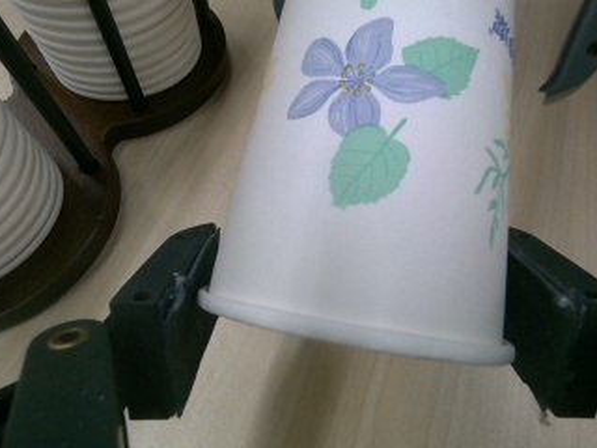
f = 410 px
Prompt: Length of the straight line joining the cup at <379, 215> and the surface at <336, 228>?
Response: ~7 millimetres

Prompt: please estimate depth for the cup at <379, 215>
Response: ~61 millimetres

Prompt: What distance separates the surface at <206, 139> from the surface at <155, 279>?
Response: ~136 millimetres

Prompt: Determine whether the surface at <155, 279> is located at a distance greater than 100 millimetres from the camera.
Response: no

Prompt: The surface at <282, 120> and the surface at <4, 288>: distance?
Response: ~135 millimetres

